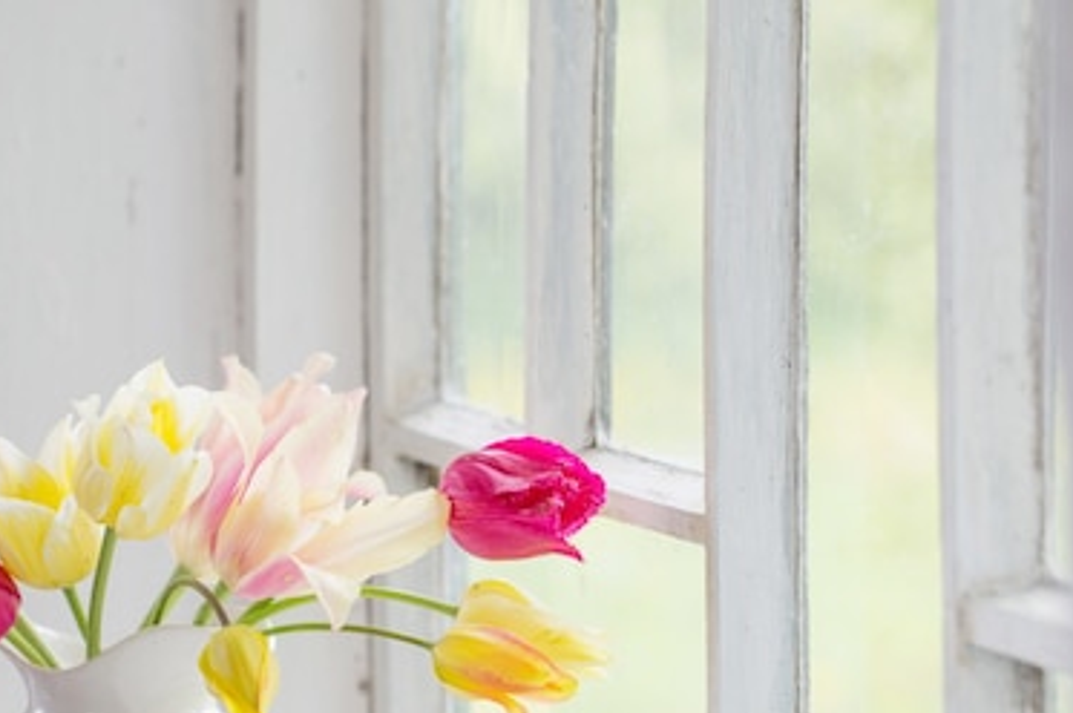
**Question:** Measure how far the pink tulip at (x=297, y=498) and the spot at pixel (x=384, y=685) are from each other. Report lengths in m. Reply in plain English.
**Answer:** The actual distance between the pink tulip at (x=297, y=498) and the spot at pixel (x=384, y=685) is close to 0.35 m.

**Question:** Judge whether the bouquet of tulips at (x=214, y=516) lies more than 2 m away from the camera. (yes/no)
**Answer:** No

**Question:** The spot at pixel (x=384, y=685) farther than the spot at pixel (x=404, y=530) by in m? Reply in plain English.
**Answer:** The spot at pixel (x=384, y=685) sits deeper in the scene than the spot at pixel (x=404, y=530), by 0.33 m.

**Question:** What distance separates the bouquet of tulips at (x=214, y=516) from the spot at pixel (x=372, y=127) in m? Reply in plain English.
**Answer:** The bouquet of tulips at (x=214, y=516) and the spot at pixel (x=372, y=127) are 0.36 m apart.

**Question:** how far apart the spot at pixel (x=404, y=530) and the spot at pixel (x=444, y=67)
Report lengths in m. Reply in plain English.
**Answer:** A string stretched from the spot at pixel (x=404, y=530) to the spot at pixel (x=444, y=67) would measure 0.36 m.

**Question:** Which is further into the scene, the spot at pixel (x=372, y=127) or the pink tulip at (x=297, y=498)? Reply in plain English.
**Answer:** Of the spot at pixel (x=372, y=127) and the pink tulip at (x=297, y=498), the one sitting further away is the spot at pixel (x=372, y=127).

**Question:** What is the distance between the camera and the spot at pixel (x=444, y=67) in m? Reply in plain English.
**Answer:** The camera sees the spot at pixel (x=444, y=67) at a depth of 1.79 m.

